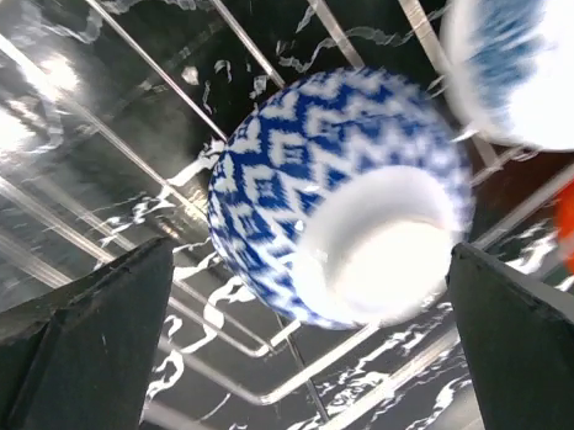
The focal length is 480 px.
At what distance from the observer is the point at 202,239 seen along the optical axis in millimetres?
245

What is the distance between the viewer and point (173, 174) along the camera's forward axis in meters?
0.221

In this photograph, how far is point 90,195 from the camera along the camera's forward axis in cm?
21.6

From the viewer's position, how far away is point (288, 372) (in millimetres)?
318

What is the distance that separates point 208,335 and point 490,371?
195mm

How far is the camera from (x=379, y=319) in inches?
7.48

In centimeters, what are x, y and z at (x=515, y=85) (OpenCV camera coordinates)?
(8.6, -4.9, 17.4)

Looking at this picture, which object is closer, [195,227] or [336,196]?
[336,196]

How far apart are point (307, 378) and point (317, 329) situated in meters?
0.045

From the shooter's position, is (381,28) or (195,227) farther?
(195,227)

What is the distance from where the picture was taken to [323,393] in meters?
0.340

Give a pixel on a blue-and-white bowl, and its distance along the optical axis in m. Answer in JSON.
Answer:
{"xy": [283, 185], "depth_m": 0.168}

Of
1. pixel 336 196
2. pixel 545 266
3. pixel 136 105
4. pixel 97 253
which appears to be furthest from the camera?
pixel 545 266

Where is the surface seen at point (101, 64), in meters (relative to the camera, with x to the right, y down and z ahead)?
(-0.072, -0.059, 0.188)

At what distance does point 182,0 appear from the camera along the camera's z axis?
0.602ft

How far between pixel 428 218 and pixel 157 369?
18.9 cm

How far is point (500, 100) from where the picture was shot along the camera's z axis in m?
0.183

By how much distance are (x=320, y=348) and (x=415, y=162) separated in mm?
179
